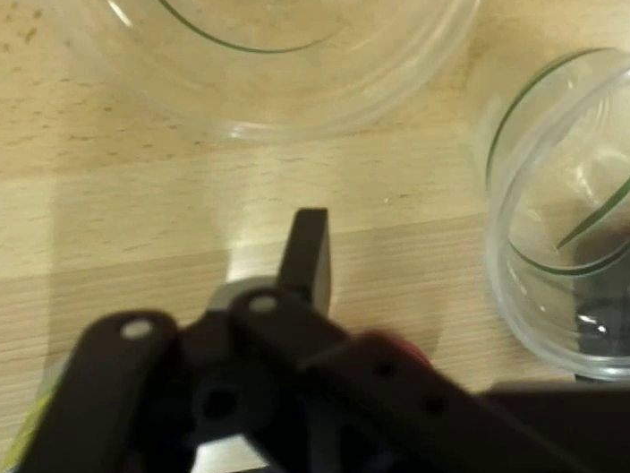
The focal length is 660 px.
- proximity winner the surface at [594, 443] vs the surface at [10, 435]: the surface at [594, 443]
- proximity winner the surface at [500, 82] vs the surface at [25, 331]: the surface at [500, 82]
- proximity winner the surface at [551, 241] vs the surface at [128, 447]: the surface at [128, 447]
- 3D distance between the surface at [551, 241] and the surface at [25, 331]: 23.0 centimeters
- camera range to the surface at [231, 99]: 26.3 centimeters
